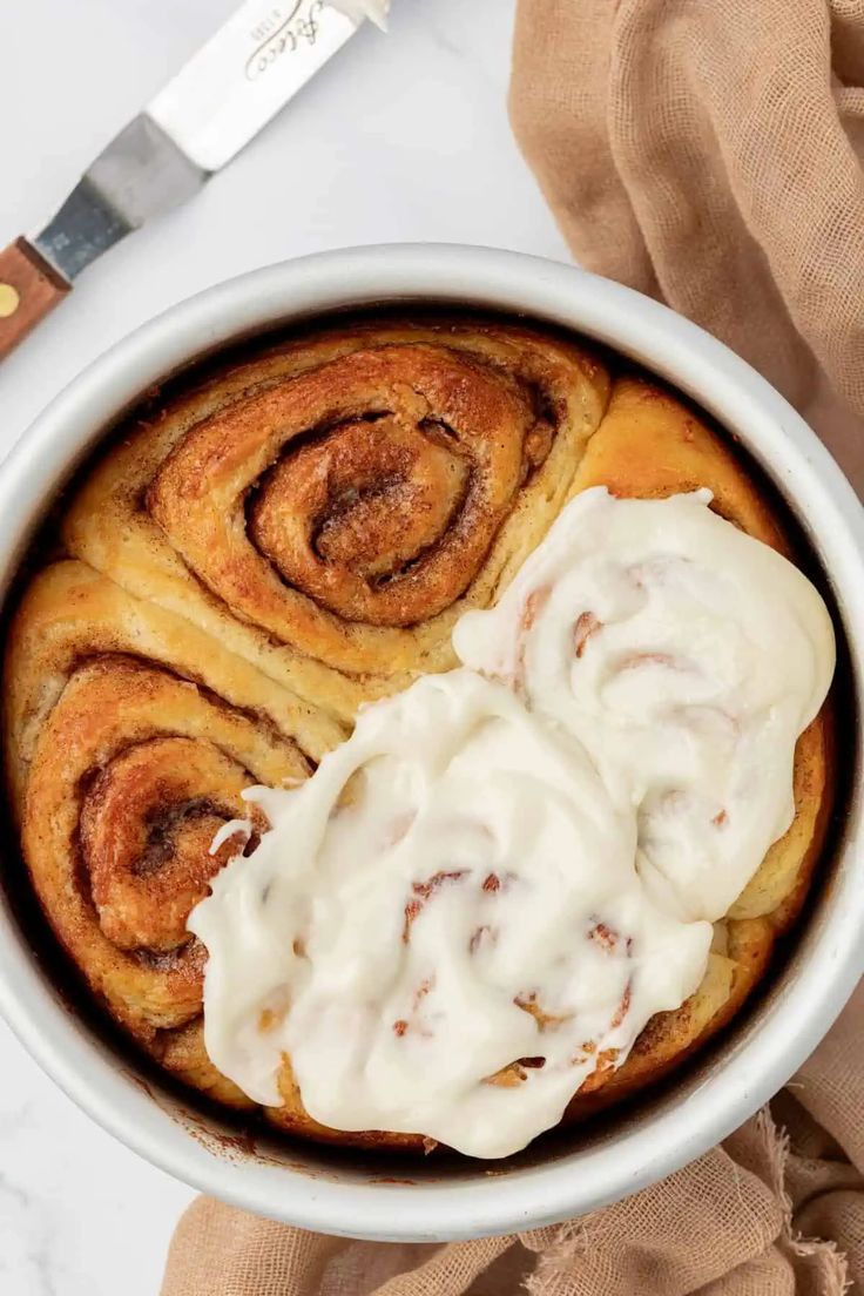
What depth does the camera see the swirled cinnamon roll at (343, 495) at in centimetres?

48.5 cm.

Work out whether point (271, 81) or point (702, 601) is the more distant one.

Point (271, 81).

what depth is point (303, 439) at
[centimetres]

48.8 cm.

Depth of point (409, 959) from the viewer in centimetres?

47.6 cm.

